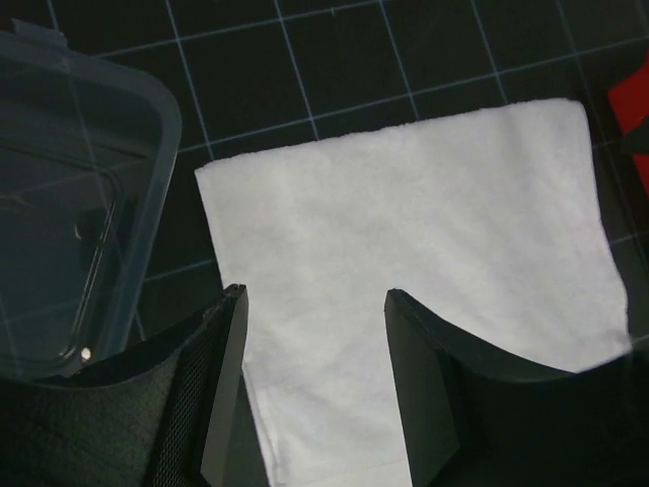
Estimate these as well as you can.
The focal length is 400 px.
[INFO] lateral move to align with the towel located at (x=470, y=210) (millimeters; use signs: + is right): 157
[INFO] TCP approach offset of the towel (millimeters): 212
